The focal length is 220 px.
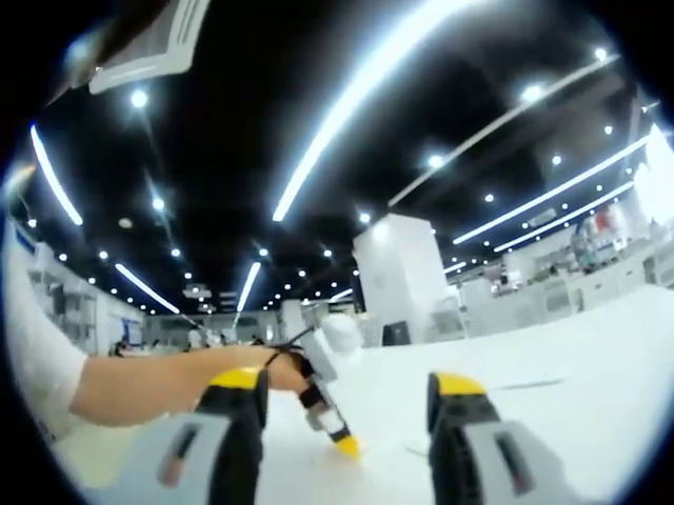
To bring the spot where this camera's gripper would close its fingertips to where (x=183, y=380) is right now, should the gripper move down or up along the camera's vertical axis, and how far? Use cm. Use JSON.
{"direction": "down", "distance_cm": 8.0}

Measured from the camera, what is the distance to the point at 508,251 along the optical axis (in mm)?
4313

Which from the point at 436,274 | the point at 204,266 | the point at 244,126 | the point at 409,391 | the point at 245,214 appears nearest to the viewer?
the point at 409,391

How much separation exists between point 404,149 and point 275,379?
9.242ft

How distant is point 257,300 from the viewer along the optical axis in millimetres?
4962

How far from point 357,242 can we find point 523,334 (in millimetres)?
3314

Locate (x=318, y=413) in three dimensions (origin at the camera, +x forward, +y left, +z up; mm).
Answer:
(221, 32, -168)

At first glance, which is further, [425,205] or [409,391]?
[425,205]

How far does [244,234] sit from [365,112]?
8.549ft

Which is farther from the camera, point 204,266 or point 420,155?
point 204,266

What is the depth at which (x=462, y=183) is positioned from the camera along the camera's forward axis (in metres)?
3.06

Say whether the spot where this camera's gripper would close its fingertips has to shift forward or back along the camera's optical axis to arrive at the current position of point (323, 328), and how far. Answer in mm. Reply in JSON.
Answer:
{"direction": "forward", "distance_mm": 128}

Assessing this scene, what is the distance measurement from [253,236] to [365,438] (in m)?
3.65

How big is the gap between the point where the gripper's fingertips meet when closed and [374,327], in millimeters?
2493

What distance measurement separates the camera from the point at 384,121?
194.7 cm

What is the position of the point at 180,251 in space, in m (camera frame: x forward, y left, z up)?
(3.253, 3.055, 0.360)

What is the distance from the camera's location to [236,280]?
475.6 cm

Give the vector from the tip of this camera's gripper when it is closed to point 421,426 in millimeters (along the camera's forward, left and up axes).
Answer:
(142, -107, -188)

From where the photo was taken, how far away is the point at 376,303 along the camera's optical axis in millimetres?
3302

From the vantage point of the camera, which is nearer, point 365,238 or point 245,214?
point 245,214

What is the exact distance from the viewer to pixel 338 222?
11.972 feet

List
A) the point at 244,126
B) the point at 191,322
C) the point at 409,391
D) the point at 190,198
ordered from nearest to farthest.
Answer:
1. the point at 409,391
2. the point at 244,126
3. the point at 190,198
4. the point at 191,322

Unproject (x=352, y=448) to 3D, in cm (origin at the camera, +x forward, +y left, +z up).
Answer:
(22.1, -0.8, -23.1)

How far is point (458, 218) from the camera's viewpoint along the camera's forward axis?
13.224 feet

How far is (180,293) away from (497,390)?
6.32m

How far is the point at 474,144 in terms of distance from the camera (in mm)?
2294

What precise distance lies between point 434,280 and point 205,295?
16.694 feet
